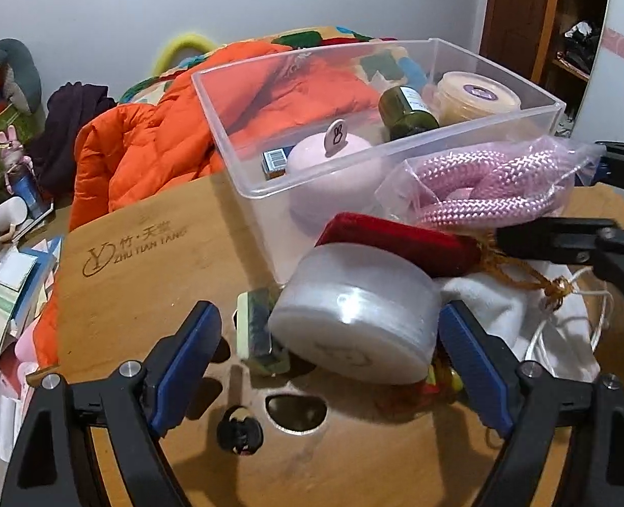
Compute the depth of the orange jacket seen at (147,146) in camera coordinates. Use cm.
28.7 cm
What depth would a depth sensor at the camera report for the pink round case seen at (320,144) in cm?
18.1 cm
Compute the depth of the cream jar seen at (476,93) in camera coordinates. Use cm.
18.8 cm
Work out how far the white round jar seen at (356,325) is from the camera's viewpoint. Use cm.
9.3 cm
How far does the camera sit from the small green bar seen at (257,335) in cm?
12.6 cm
Can you measure the green bottle seen at (404,111) to the orange jacket seen at (147,146) in cm?
25.8 cm
What's the distance from my viewpoint to the green bottle seen at (404,111) in cm?
21.1 cm
Depth estimate for the small blue box seen at (275,159), please. Use cm.
22.6 cm
